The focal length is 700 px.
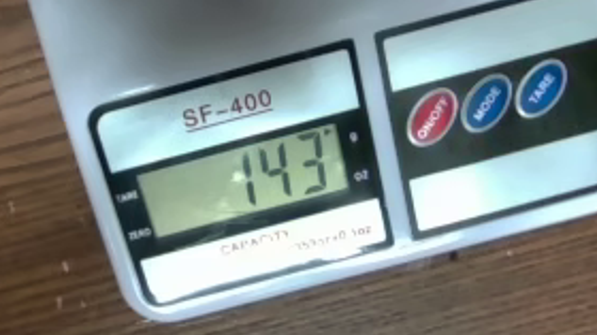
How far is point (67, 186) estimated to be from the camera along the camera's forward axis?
0.19m

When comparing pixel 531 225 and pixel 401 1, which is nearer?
pixel 401 1

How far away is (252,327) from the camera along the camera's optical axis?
0.667ft

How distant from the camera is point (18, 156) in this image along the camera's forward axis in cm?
18.8

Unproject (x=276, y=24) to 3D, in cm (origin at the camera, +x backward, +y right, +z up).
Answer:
(-17.1, -0.6, 3.5)

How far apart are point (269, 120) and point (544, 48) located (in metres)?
0.07

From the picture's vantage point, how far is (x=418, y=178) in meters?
0.19

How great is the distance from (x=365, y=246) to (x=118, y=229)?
6.6 cm

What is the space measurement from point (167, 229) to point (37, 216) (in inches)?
1.64

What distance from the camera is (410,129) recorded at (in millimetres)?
182

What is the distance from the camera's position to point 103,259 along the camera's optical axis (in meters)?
0.20

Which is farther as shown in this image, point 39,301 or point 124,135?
point 39,301

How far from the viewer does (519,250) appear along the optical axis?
0.21 meters

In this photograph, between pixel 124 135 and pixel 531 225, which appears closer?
pixel 124 135

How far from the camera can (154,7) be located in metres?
0.17

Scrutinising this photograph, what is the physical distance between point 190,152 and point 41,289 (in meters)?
0.06

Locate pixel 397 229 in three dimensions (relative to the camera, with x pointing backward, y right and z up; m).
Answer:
(-0.188, 0.026, -0.017)

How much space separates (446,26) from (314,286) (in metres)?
0.08

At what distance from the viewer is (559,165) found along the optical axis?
0.623ft

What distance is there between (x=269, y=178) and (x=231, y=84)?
0.03 metres

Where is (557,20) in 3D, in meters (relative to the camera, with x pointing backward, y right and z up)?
(-0.180, 0.064, 0.036)
